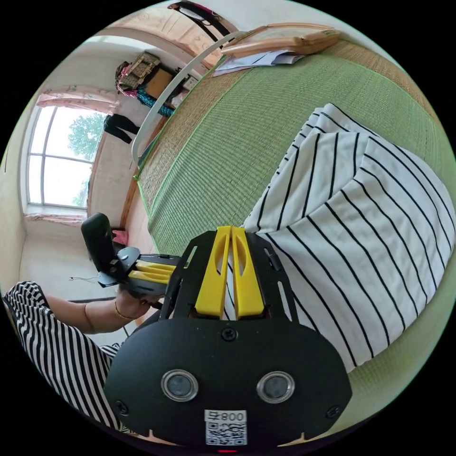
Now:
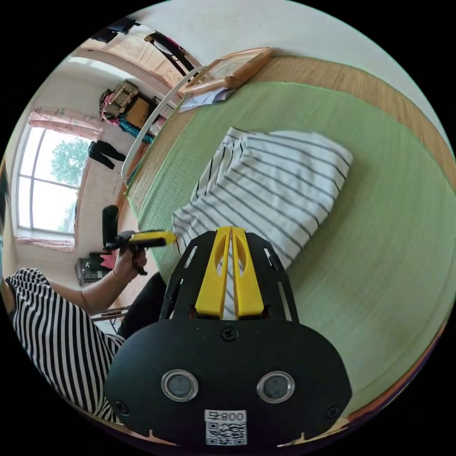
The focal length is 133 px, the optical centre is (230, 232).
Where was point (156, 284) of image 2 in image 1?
hidden
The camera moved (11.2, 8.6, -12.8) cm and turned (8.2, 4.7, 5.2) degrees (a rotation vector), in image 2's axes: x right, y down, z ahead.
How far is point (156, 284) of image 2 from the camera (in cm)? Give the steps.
In image 1: hidden, so can't triangulate
Estimated depth ≈ 44.1 cm
